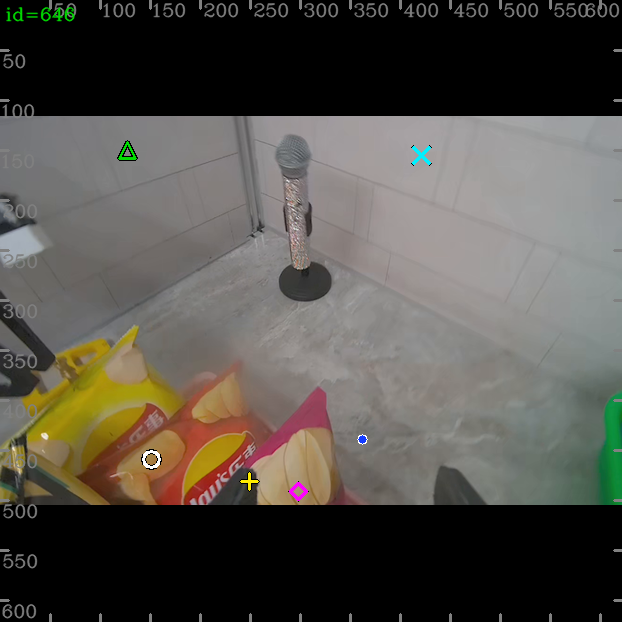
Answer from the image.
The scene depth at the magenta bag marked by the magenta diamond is 253mm.
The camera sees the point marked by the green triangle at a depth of 593mm.
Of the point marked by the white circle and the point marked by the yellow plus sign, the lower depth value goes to the point marked by the yellow plus sign.
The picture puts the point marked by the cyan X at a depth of 494mm.
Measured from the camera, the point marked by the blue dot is 467mm away.
